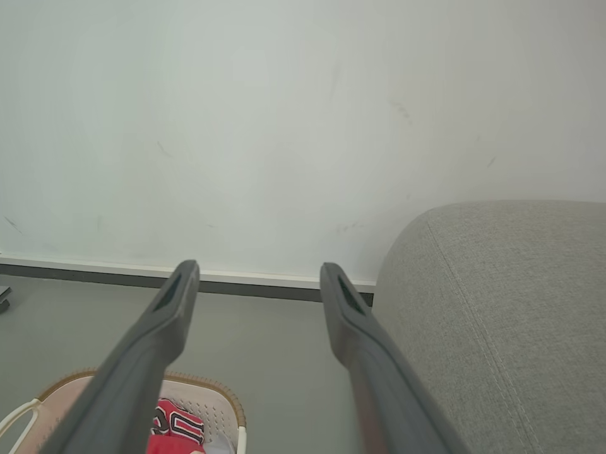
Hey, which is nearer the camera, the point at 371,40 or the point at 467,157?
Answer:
point at 371,40
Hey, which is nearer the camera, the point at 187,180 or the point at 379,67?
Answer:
point at 379,67
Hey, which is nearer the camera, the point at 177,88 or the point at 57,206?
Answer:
point at 177,88
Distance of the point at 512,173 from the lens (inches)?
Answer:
22.1
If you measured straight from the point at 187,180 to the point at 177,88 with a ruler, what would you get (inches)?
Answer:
6.6
